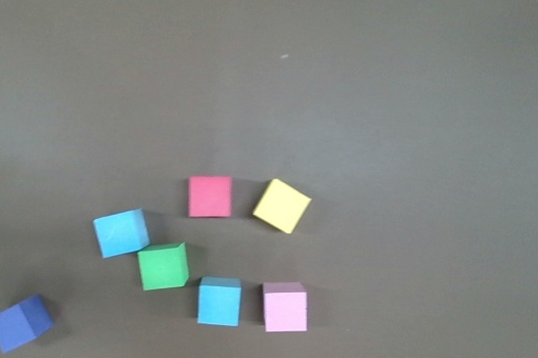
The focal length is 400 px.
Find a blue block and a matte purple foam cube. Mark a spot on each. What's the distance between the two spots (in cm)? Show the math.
Blue block: at (121, 232), depth ≈ 59.2 cm
Matte purple foam cube: at (284, 299), depth ≈ 59.5 cm
Difference across the image ≈ 26.5 cm
Depth difference = 59.5 - 59.2 = 0.3 cm
Distance = sqrt(difference across the image^2 + depth difference^2) = sqrt(26.5^2 + 0.3^2) = 26.5 cm
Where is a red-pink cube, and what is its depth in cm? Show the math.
Pixel: (210, 191)
Opposite edges: (189, 196), (230, 196)
Size in pixels = 230 - 189 = 41 px
True size ≈ 6.0 cm
Distance from the camera = focal length * true size / size in pixels = 400 * 6.0 / 41 = 58.5 cm
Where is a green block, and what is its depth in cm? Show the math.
Pixel: (162, 263)
Opposite edges: (140, 269), (187, 264)
Size in pixels = sqrt((187 - 140)^2 + (269 - 264)^2) = 47 px
True size ≈ 7.1 cm
Distance from the camera = focal length * true size / size in pixels = 400 * 7.1 / 47 = 60.4 cm
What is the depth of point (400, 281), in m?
0.641
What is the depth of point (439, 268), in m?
0.635
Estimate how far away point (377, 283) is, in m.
0.643
